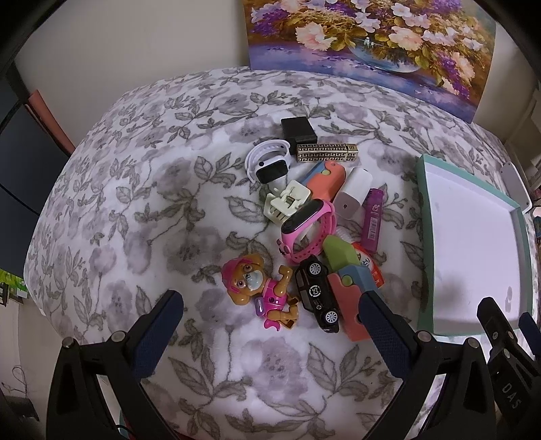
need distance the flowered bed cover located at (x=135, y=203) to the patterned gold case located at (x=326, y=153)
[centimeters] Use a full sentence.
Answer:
The distance from the flowered bed cover located at (x=135, y=203) to the patterned gold case located at (x=326, y=153) is 26.7 cm.
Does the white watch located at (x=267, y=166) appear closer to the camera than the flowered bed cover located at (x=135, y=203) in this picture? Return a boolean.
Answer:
True
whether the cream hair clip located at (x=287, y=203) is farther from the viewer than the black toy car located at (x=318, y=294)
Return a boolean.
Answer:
True
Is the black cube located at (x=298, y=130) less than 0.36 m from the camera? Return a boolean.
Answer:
True
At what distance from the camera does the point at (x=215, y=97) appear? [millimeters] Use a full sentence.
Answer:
Along the camera's viewing axis, the point at (x=215, y=97) is 337 mm out.
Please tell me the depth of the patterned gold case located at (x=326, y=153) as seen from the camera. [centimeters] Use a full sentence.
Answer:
The distance between the lens and the patterned gold case located at (x=326, y=153) is 23.3 cm.
